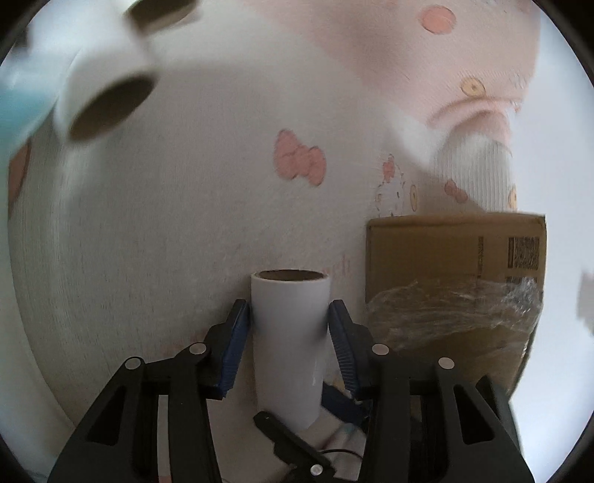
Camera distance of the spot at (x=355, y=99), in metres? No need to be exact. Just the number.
0.22
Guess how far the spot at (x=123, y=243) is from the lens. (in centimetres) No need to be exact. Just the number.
8
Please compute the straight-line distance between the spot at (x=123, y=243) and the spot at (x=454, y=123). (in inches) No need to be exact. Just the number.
23
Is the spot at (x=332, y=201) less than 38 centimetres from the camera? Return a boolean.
True
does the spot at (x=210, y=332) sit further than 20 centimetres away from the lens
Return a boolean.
False
